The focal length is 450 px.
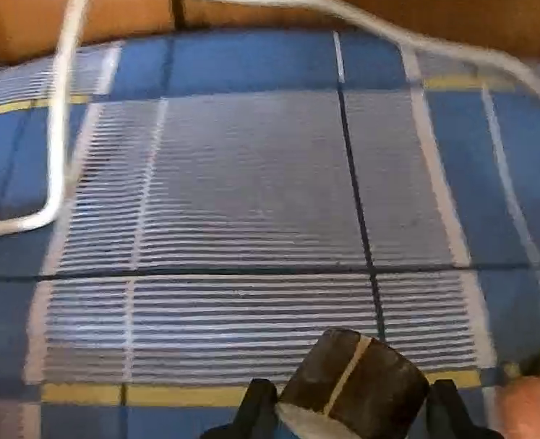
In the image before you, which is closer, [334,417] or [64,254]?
[334,417]

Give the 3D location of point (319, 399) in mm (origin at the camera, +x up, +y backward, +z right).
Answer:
(-49, -114, 12)

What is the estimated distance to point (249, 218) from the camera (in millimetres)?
186

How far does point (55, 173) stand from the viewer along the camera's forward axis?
160 millimetres

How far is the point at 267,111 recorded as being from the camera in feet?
0.734

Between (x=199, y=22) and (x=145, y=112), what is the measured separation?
0.091m

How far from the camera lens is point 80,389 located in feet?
0.469

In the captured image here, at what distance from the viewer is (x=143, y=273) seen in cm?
17.1

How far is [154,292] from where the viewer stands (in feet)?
0.545

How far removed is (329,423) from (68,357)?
0.330 feet

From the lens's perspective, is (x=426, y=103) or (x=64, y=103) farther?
(x=426, y=103)

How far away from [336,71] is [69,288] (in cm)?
17.5

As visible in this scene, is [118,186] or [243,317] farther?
[118,186]

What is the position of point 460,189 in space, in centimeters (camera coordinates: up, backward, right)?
(1.6, -19.9, 9.0)

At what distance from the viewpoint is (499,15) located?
26.9 cm

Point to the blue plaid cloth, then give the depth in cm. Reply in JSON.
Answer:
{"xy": [238, 204], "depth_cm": 19.1}

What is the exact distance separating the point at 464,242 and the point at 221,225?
106 mm

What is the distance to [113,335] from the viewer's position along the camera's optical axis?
0.510 ft
